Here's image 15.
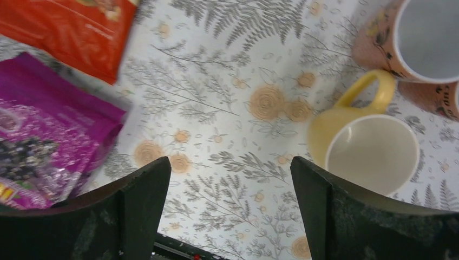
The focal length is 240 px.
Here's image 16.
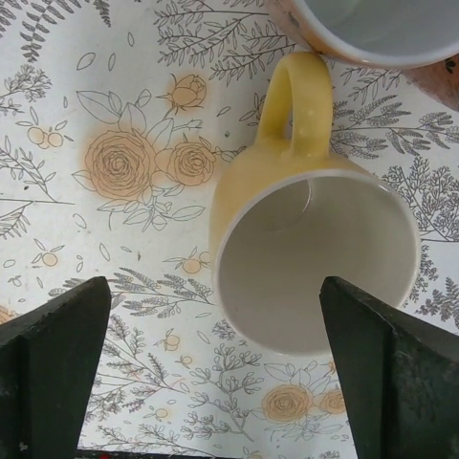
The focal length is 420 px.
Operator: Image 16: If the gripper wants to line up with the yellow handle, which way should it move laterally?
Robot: Right.
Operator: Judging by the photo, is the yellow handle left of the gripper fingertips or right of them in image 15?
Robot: Right.
